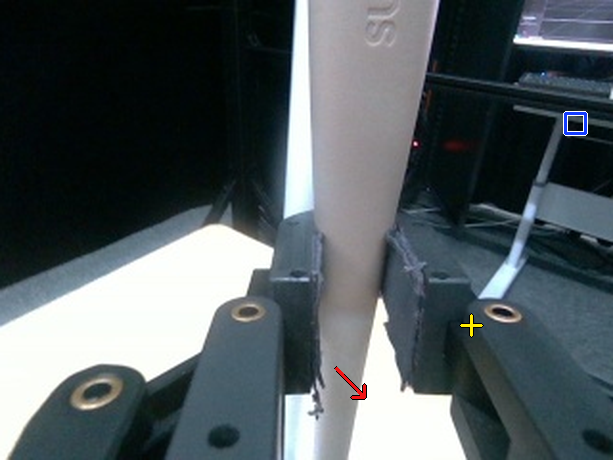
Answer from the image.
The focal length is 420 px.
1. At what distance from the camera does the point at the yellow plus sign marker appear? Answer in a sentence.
The z-distance from the camera to the point at the yellow plus sign marker is 6.8 centimetres.
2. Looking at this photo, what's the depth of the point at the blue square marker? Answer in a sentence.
The distance between the lens and the point at the blue square marker is 150.5 centimetres.
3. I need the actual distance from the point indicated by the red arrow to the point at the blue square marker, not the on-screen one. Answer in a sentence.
The distance of the point indicated by the red arrow from the point at the blue square marker is about 153.0 centimetres.
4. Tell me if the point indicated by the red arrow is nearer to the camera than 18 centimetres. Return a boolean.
false
